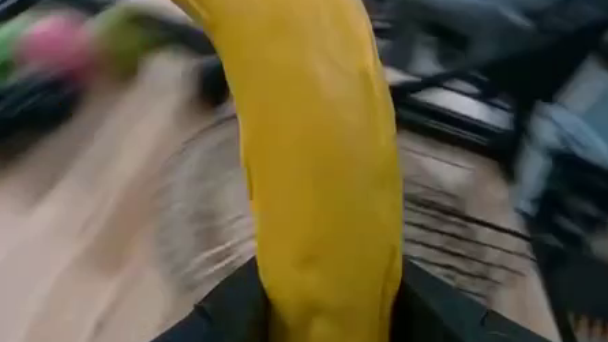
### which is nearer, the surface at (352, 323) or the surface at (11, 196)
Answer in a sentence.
The surface at (352, 323) is the nearer one.

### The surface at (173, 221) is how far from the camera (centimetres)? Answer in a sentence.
The surface at (173, 221) sits about 41.0 centimeters away.

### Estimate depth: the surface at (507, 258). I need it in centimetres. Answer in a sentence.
The depth is 52.1 centimeters.

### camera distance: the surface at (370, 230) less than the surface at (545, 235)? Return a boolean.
True

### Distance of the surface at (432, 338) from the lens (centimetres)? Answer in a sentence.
It's about 7.2 centimeters away.

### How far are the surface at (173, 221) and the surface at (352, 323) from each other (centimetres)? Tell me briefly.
Best guess: 35.5 centimeters.

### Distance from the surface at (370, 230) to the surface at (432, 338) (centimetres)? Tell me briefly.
Roughly 2.1 centimeters in a straight line.

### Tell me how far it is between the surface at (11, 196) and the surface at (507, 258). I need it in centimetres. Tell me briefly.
Approximately 52.5 centimeters.

